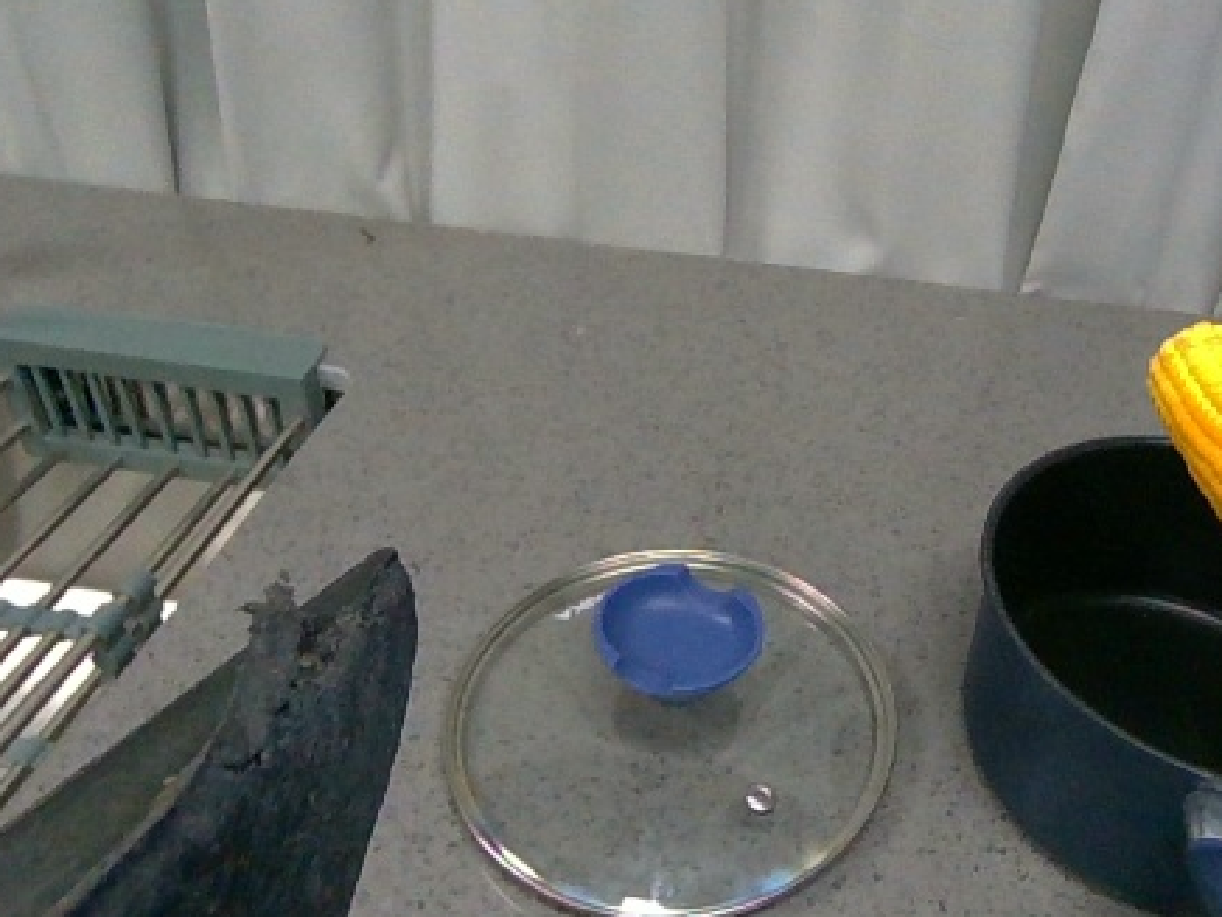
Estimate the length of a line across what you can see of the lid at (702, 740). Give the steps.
Real span ~ 16.5 cm
Endpoints: (444, 740), (895, 740)
Span in the image = 895 - 444 = 451 px
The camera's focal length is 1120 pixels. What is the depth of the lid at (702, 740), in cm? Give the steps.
Distance from the camera = focal length * real span / span in the image = 1120 * 16.5 / 451 = 41.0 cm
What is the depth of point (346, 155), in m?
0.741
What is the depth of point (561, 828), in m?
0.381
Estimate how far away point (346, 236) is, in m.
0.739
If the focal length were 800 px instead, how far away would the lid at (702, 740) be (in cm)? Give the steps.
Distance from the camera = focal length * real span / span in the image = 800 * 16.5 / 451 = 29.3 cm
